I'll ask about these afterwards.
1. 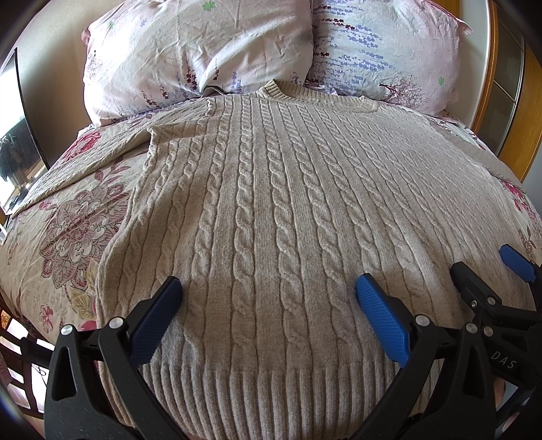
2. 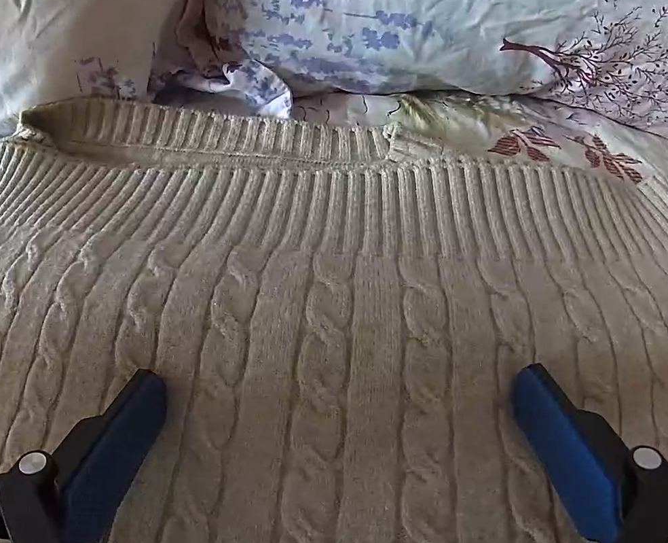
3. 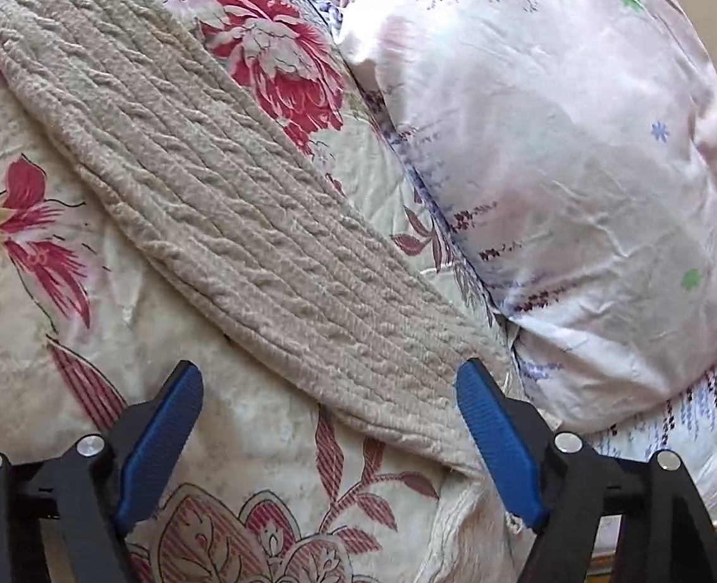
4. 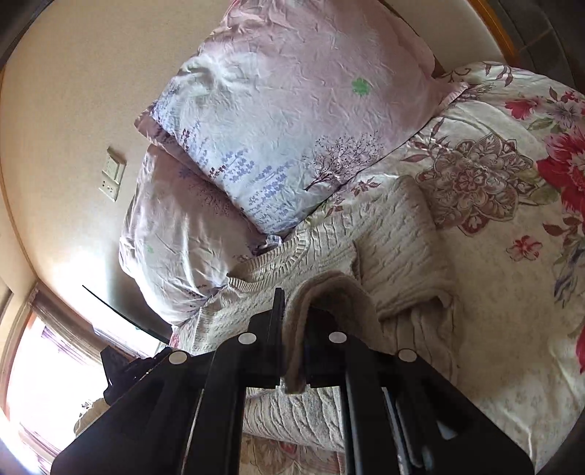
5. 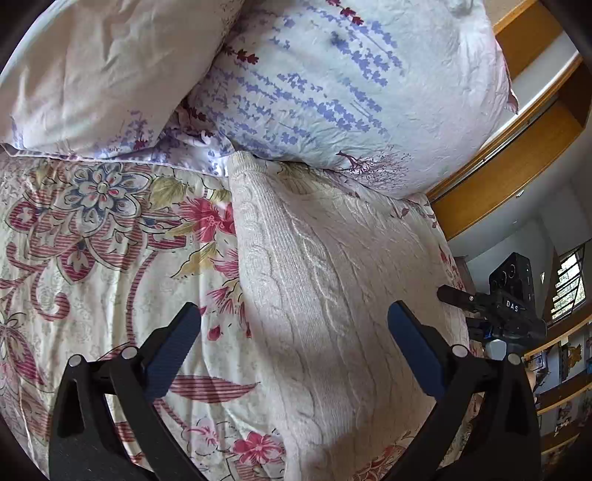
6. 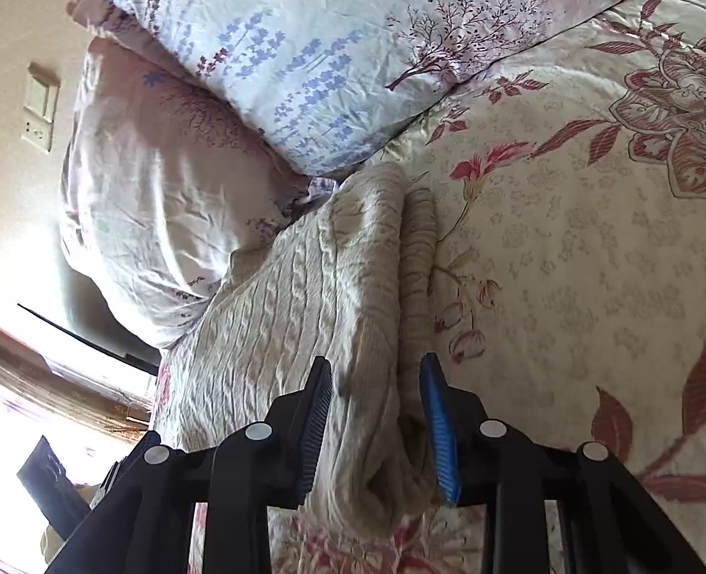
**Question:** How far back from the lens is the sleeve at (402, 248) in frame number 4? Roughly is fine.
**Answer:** Maybe 18 cm.

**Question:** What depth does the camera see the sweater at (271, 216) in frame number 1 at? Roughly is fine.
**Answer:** I'd estimate 15 cm.

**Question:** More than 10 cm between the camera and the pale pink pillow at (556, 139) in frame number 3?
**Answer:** Yep.

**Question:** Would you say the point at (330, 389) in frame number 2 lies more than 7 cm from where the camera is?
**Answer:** Yep.

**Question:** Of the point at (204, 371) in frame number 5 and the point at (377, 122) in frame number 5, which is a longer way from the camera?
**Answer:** The point at (377, 122) in frame number 5 is the more distant one.

